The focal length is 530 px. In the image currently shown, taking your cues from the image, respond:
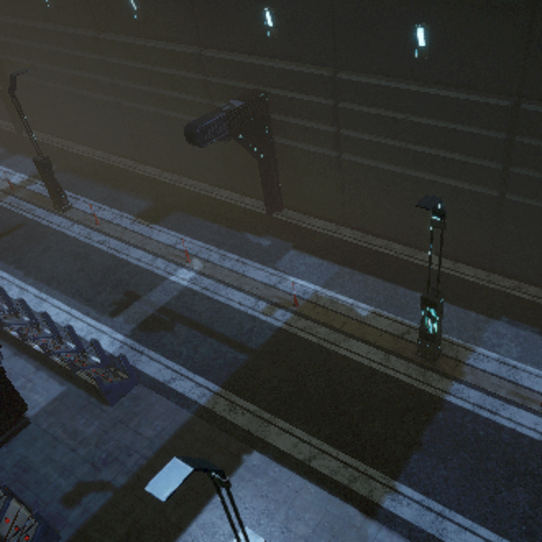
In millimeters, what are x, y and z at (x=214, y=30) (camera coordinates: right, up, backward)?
(-1865, 8576, -19683)

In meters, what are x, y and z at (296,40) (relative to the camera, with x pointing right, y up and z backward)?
(0.96, 7.53, -17.60)

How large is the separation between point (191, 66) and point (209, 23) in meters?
1.99

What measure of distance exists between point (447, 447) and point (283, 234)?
1095 centimetres

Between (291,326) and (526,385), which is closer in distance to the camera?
(526,385)

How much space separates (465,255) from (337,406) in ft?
25.0

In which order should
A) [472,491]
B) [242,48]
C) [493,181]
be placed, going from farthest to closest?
[242,48] → [493,181] → [472,491]

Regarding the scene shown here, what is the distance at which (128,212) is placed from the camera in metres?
23.7

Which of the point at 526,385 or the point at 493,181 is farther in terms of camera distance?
the point at 493,181

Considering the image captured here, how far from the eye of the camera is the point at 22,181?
27.4 meters

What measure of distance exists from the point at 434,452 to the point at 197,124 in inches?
484

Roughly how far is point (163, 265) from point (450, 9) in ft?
42.1

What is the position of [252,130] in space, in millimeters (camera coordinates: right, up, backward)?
(-537, 4998, -19353)

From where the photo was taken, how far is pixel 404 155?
16970mm

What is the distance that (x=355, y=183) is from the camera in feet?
63.3

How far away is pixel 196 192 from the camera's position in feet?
80.0

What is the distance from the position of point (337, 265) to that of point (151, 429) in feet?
27.5

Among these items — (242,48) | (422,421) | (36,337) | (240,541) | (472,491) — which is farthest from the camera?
(242,48)

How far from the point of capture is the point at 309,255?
19.6 meters

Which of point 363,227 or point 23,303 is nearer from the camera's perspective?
point 23,303

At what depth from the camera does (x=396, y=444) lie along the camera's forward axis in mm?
12794

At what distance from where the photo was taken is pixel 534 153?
14.1 m

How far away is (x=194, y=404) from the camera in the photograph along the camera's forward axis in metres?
14.9
